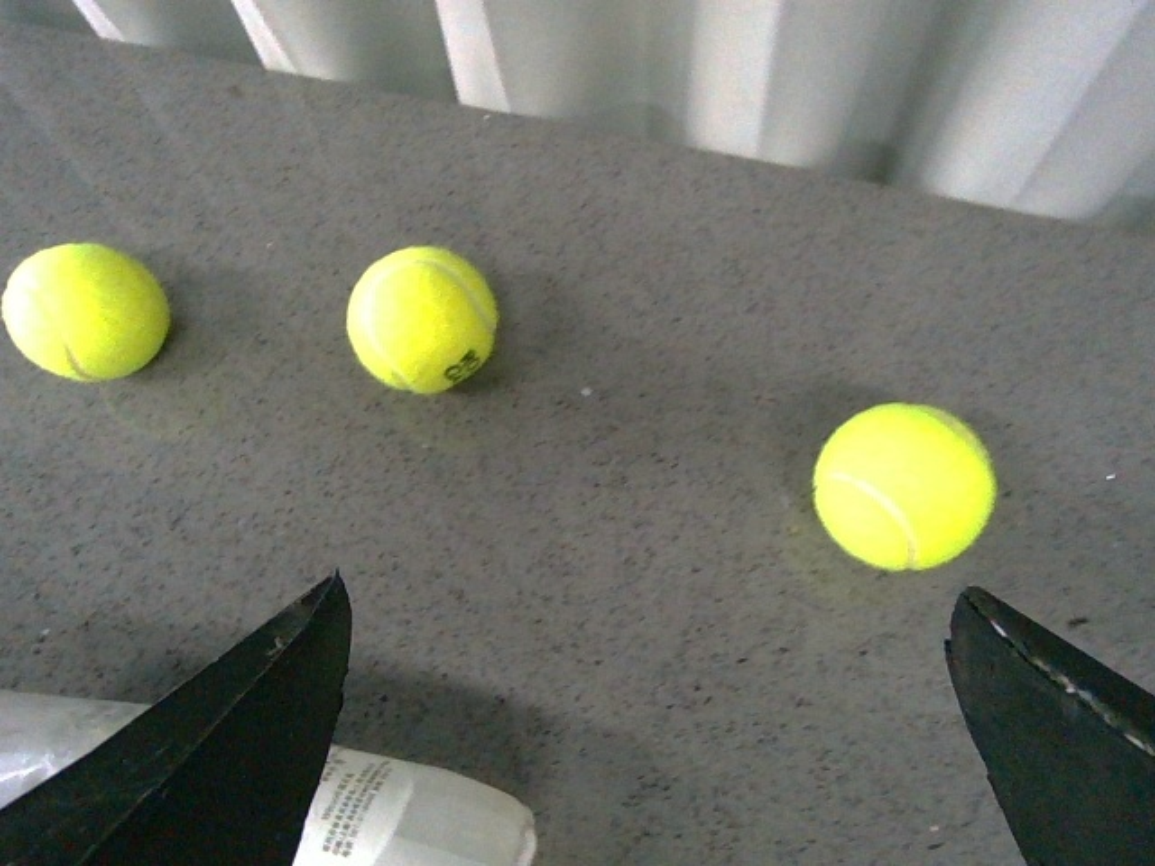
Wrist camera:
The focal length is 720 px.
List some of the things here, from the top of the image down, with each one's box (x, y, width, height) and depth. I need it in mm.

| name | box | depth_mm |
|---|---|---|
| yellow tennis ball | [0, 244, 170, 138] | 336 |
| yellow tennis ball | [346, 247, 152, 146] | 314 |
| yellow tennis ball | [814, 404, 182, 166] | 264 |
| white plastic bottle | [0, 689, 536, 177] | 217 |

